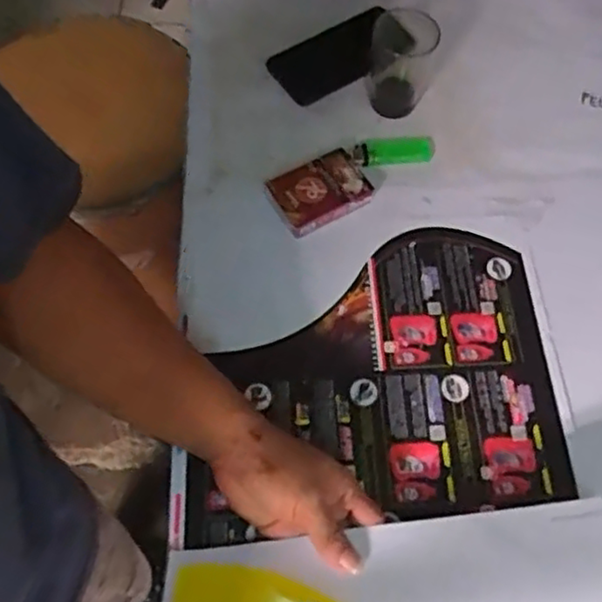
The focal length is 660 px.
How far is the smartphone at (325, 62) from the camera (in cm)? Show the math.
Edge pixels: (266, 67), (384, 10)
Real size across the view: about 14.5 cm
Apparent size = sqrt((384 - 266)^2 + (67 - 10)^2) = 131 px
Distance = focal length * real size / apparent size = 660 * 14.5 / 131 = 73.1 cm
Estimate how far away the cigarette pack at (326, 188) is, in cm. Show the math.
Edge pixels: (278, 212), (361, 171)
Real size across the view: about 9.0 cm
Apparent size = sqrt((361 - 278)^2 + (212 - 171)^2) = 93 px
Distance = focal length * real size / apparent size = 660 * 9.0 / 93 = 63.9 cm
